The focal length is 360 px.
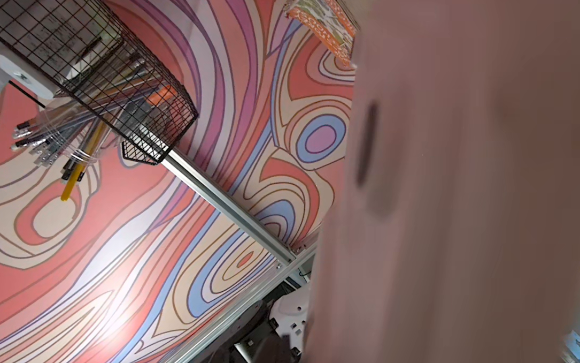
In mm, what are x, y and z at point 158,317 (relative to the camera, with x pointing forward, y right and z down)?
(885, -281, 277)

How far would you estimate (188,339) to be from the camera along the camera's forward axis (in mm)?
961

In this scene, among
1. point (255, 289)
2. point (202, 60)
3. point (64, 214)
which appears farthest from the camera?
point (255, 289)

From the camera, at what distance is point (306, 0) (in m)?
0.418

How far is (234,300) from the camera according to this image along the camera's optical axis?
37.16 inches

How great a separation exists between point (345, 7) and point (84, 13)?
294 mm

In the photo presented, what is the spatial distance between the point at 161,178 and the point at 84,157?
7.90 inches

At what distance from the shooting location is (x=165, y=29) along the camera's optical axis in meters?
0.575

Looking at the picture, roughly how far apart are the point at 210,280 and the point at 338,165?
38.2 centimetres

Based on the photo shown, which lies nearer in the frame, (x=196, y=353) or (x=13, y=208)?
(x=13, y=208)

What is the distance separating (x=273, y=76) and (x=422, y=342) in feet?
2.088

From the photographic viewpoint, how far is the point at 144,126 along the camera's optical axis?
52.6 centimetres

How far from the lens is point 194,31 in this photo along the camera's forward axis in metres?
0.589

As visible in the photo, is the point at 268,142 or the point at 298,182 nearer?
the point at 268,142

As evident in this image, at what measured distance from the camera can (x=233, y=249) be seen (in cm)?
85.6

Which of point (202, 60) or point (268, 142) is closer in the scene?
point (202, 60)

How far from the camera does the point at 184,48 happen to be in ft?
1.960

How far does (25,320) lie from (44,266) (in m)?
0.122

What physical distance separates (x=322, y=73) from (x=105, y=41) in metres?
0.372

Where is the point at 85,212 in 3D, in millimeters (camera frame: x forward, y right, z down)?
(693, -342, 45)

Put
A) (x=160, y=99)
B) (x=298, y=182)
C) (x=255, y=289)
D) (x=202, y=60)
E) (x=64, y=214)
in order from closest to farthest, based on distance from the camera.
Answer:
(x=160, y=99) < (x=202, y=60) < (x=64, y=214) < (x=298, y=182) < (x=255, y=289)

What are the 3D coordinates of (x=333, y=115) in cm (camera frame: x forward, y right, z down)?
(75.2, 9.6, -13.1)

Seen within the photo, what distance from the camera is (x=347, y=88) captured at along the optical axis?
0.725 metres
